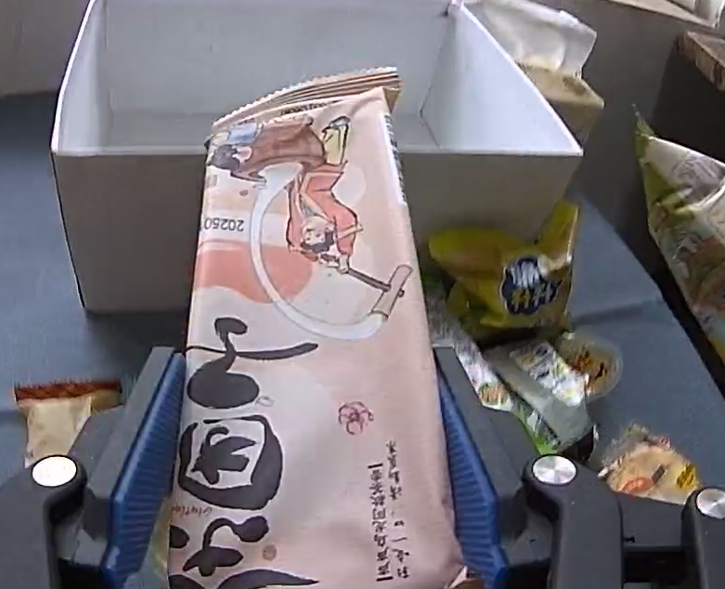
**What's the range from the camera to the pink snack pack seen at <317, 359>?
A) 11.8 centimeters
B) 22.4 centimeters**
A)

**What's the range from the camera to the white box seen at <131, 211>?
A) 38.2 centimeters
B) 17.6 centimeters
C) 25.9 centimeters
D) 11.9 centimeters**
C)

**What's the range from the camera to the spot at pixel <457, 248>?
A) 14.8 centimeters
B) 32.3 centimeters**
B)

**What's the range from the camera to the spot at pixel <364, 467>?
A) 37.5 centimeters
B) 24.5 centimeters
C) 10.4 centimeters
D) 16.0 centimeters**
C)

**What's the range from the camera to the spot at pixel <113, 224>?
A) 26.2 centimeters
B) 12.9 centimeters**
A)

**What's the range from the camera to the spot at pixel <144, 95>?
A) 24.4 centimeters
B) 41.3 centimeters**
B)

